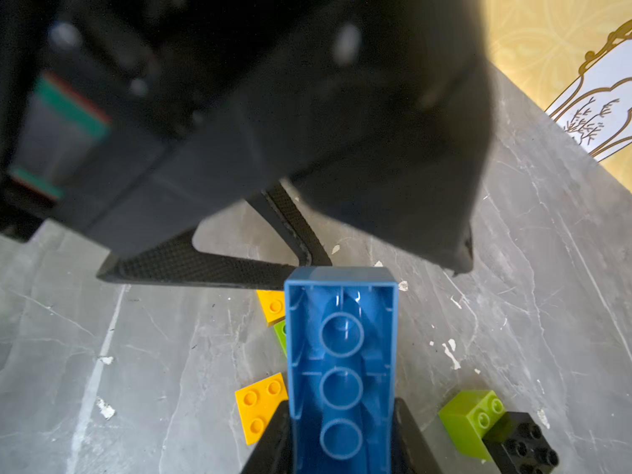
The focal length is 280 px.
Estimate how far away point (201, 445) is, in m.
0.18
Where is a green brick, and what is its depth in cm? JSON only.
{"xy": [471, 413], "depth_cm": 20.3}
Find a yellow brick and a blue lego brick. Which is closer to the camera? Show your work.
Yellow brick: pixel (258, 399), depth ~ 18.4 cm
Blue lego brick: pixel (340, 301), depth ~ 9.1 cm
Comparison: 9.1 < 18.4
Answer: blue lego brick
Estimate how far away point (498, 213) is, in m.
0.35
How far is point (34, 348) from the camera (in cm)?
18.0
